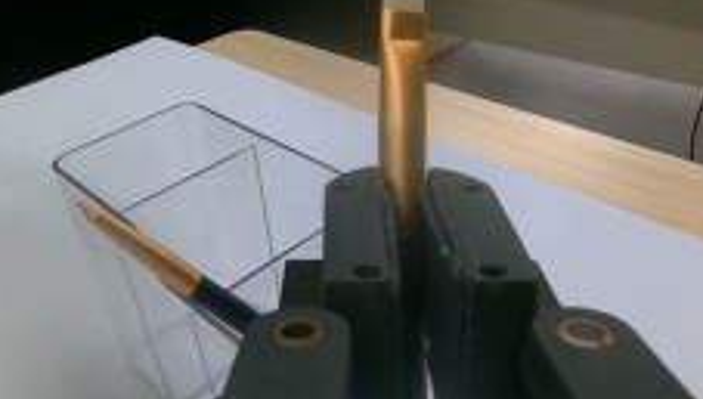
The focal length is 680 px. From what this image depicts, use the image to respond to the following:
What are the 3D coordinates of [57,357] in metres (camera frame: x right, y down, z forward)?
(-0.130, 0.070, 0.297)

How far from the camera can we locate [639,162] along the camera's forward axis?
42.9 cm

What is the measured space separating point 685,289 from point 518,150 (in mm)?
169

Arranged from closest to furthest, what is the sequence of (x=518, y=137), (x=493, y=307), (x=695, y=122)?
(x=493, y=307) < (x=518, y=137) < (x=695, y=122)

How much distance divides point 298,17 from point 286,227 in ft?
3.47

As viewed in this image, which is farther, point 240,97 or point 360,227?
point 240,97

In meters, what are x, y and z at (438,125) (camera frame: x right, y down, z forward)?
(0.062, -0.054, 0.484)

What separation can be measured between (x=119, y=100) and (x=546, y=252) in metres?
0.35

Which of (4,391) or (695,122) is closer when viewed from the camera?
(4,391)

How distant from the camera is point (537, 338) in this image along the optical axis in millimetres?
67

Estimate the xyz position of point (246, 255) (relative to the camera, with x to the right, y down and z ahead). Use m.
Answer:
(-0.042, 0.022, 0.267)

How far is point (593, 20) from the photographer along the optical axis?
144.1 centimetres

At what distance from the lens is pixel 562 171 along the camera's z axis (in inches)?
16.76

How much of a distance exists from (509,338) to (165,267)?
128mm

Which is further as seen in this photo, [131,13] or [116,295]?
[131,13]

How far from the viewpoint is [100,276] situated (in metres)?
0.26

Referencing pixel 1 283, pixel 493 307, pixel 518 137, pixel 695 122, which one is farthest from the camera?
pixel 695 122

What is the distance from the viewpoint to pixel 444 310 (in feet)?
0.26

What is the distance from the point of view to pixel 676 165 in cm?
42.4

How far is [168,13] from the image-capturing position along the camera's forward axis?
1026mm

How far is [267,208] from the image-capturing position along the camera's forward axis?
25.4cm

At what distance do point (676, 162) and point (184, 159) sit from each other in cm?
31.4

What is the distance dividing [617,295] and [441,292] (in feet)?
0.81
